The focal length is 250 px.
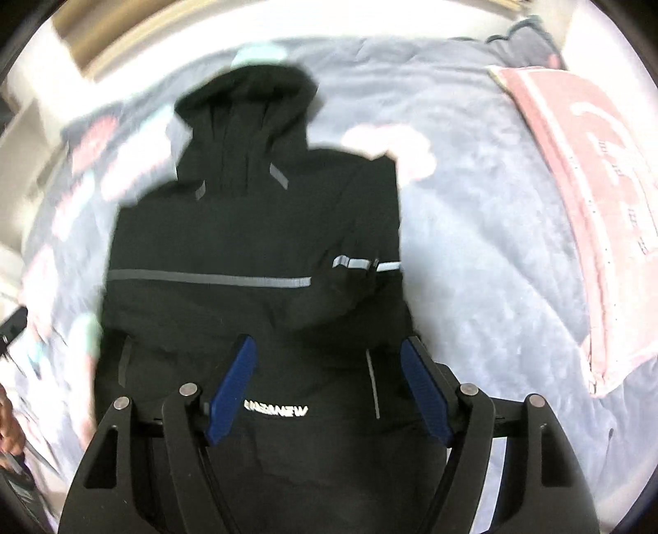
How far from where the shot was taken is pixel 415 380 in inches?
3.57

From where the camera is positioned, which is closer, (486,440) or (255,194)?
(486,440)

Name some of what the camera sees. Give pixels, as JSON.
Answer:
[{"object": "pink folded cloth", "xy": [584, 173]}]

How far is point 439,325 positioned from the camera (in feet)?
0.888

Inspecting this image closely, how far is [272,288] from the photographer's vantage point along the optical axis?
0.976 ft

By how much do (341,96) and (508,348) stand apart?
51.0 centimetres

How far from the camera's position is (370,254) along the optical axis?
0.287 metres

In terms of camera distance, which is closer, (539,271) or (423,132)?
(539,271)

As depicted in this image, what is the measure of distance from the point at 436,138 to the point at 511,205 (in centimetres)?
16.6

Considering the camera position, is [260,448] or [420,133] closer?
[260,448]

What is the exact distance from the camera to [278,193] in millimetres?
330

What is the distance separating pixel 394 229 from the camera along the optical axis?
0.292m

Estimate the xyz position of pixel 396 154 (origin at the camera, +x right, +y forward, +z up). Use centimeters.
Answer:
(10.9, 35.4, 18.9)

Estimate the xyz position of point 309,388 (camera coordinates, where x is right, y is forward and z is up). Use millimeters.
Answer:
(-19, 256, -124)

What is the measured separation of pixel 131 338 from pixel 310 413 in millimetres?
295

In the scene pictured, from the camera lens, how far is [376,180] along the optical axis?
12.47 inches

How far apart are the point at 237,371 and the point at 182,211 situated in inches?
13.72

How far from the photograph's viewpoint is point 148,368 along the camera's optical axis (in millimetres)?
278
